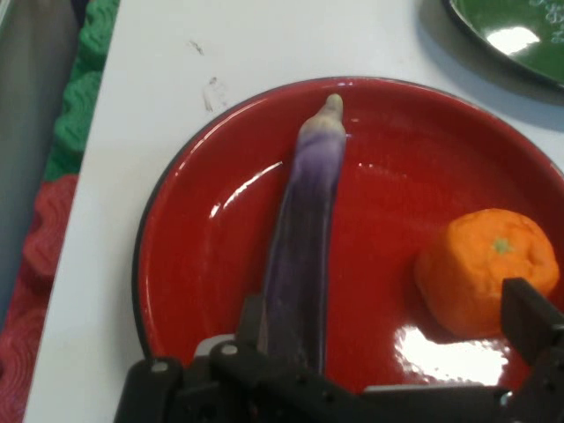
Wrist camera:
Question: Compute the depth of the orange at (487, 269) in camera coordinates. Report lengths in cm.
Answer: 25.8 centimetres

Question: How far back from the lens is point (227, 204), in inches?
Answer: 12.6 inches

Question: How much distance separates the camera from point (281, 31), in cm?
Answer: 40.8 centimetres

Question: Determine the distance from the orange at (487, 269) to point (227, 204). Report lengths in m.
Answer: 0.150 metres

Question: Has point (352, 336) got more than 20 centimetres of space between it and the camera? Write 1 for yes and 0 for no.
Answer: 1

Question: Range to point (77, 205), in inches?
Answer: 12.7 inches

